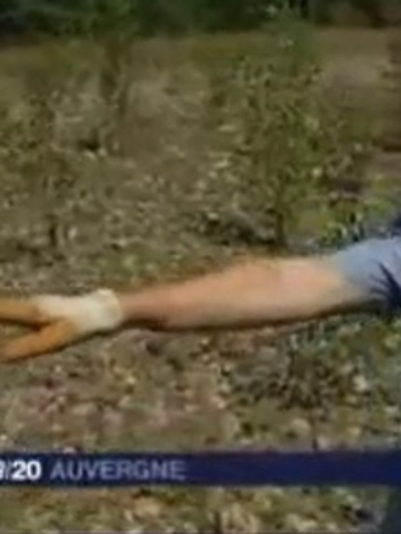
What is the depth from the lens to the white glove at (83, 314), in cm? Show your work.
Edge pixels: (38, 310), (120, 302)
Actual size across the line of sight ≈ 7.9 cm
Apparent size = √((120 − 38)² + (310 − 302)²) = 82 px
Focal length ≈ 2400 px
Depth = focal length × actual size / apparent size = 2400 × 7.9 / 82 = 231.2 cm
